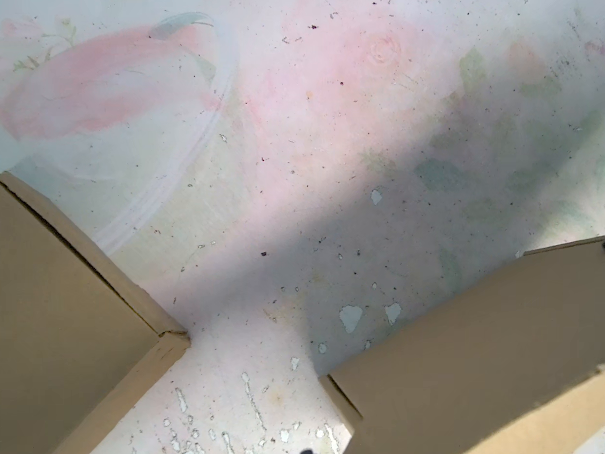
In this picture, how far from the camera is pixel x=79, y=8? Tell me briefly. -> About 33.6 centimeters from the camera.
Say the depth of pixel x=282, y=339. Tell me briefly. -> Roughly 25.1 centimeters.
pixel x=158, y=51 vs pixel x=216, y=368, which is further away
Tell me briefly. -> Looks like pixel x=158, y=51.
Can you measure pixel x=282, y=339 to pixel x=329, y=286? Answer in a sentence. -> I'd say 5.3 centimeters.
